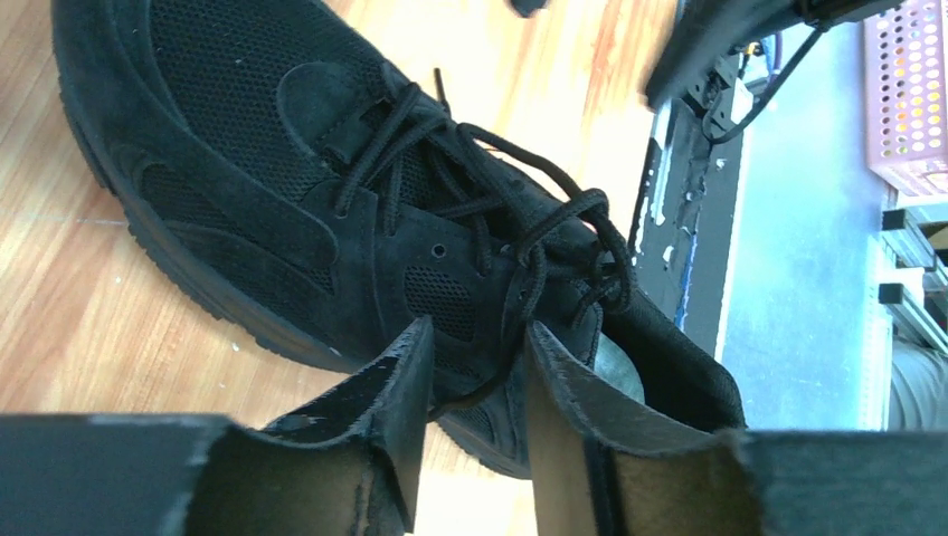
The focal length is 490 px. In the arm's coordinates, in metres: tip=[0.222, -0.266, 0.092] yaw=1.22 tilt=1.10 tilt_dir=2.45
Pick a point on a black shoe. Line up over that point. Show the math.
Black shoe: pixel (330, 217)
Going straight down, the gripper lands at: (472, 329)
Gap right in the image ~ -0.043 m
Gap up in the image ~ 0.032 m
Image right, in the arm's axes = (cos(yaw), sin(yaw)) = (cos(1.22), sin(1.22)) = (0.344, 0.939)
Image up, in the arm's axes = (-sin(yaw), cos(yaw)) = (-0.939, 0.344)
Move = gap right * image right + gap up * image up = -0.043 * (0.344, 0.939) + 0.032 * (-0.939, 0.344) = (-0.045, -0.029) m
Goal = tip + move = (0.222, -0.266) + (-0.045, -0.029) = (0.177, -0.295) m
Length of the move = sqrt((-0.045)**2 + (-0.029)**2) = 0.054 m
Lined up before the move (within 0.02 m)? 0.054 >= 0.02, so no
